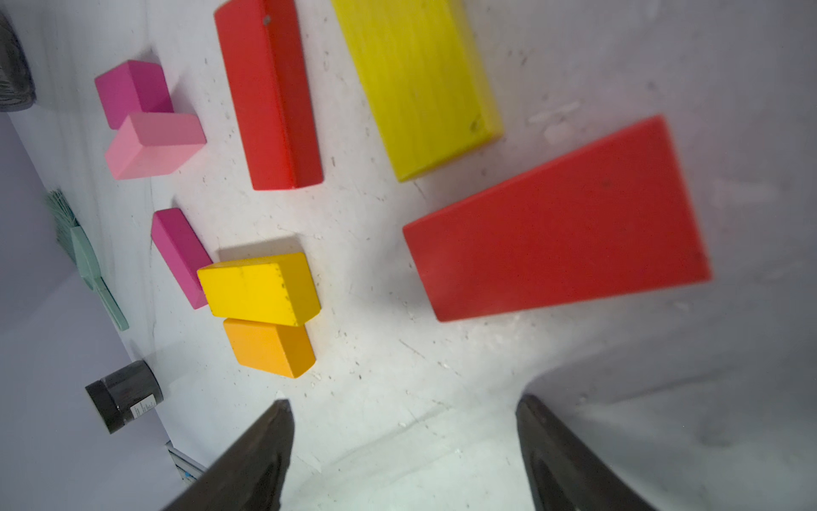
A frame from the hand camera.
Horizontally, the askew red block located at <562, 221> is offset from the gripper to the right.
